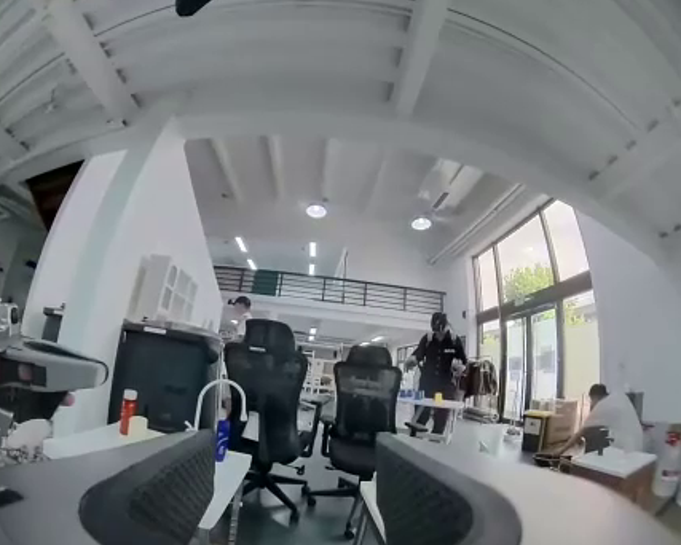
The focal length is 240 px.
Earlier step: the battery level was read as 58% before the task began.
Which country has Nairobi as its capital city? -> Nairobi is the capital of Kenya.
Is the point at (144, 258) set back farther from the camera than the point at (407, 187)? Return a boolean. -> false
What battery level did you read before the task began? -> The battery level was 58%.
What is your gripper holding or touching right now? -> Your gripper doesn't appear to be holding or touching anything.
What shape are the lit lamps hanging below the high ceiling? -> The hanging lamps look round.
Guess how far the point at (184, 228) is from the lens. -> About 3.08 m.
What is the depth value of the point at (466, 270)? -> Roughly 7.05 m from the viewpoint.
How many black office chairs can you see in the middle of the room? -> Two chairs.
